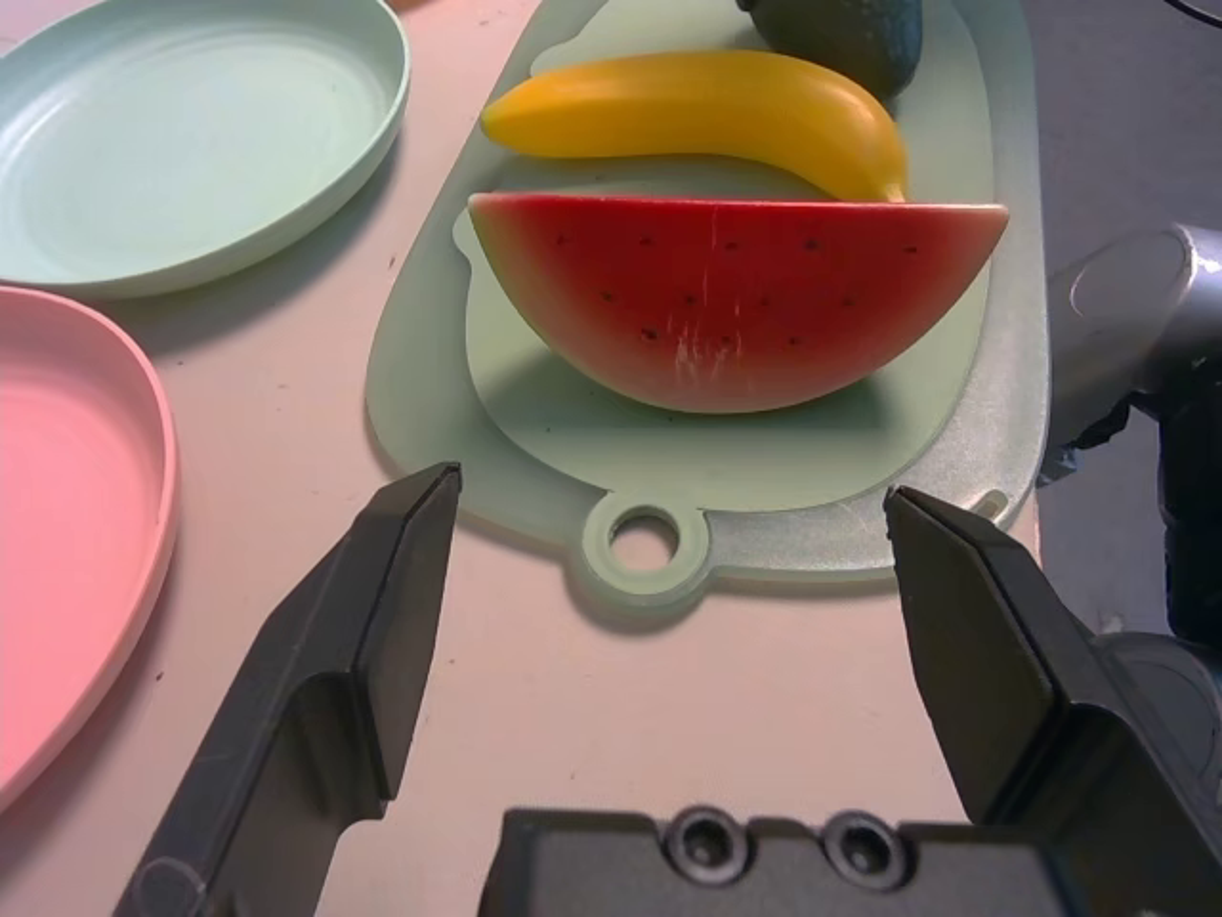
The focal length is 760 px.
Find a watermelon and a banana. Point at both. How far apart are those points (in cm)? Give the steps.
Watermelon: pixel (707, 306), depth ~ 19.2 cm
Banana: pixel (760, 106), depth ~ 25.8 cm
Gap in the image plane ~ 8.7 cm
Depth gap = 25.8 - 19.2 = 6.6 cm
Distance = sqrt(gap in the image plane**2 + depth gap**2) = sqrt(8.7**2 + 6.6**2) = 10.9 cm
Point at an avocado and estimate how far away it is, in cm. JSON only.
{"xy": [867, 39], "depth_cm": 27.7}
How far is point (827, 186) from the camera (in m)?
0.26
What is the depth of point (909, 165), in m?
0.27
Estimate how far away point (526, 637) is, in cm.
20.3
